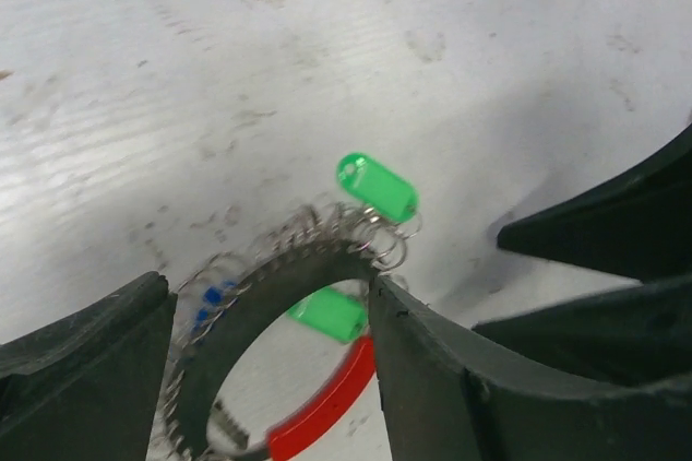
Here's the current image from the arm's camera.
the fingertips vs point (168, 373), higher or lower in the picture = Higher.
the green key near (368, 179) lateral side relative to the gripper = Right.
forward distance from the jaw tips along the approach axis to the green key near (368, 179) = 9.3 cm.
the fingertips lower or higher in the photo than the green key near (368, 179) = Lower.
